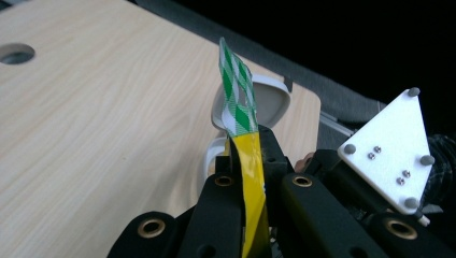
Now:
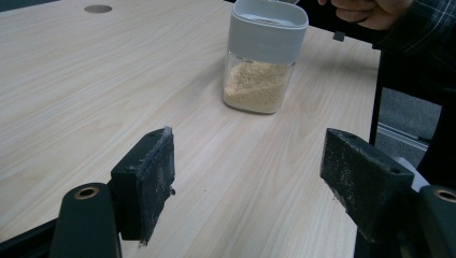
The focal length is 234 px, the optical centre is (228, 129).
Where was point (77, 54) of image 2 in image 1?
[12, 159]
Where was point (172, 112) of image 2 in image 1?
hidden
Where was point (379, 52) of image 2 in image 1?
[319, 104]
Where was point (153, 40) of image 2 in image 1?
[102, 117]
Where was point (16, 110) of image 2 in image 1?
out of view
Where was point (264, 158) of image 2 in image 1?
out of view
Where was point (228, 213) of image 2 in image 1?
out of view
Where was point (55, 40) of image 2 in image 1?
out of view
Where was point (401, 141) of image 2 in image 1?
[325, 123]
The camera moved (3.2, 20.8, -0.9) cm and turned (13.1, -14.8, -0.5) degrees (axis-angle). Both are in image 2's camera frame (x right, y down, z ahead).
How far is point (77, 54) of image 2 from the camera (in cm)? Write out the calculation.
In image 1: (12, 159)
Lens distortion: small
With the camera's turn undone = (12, 159) rotated by (-13.1, 14.8, 0.5) degrees = (96, 204)
Parallax in y = 204 - 54 = 150 px
Pixels from centre = 204 - 129 = 75 px
Depth = (focal length * move down - pixels from centre * move ahead) / parallax = (234 * 20.8 - 75 * (-0.9)) / 150 = (4867.2 - (-67.5)) / 150 = 4934.7 / 150 = 32.9 cm
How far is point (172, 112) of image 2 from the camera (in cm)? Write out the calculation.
In image 1: hidden, so can't triangulate
Depth ≈ 26.1 cm
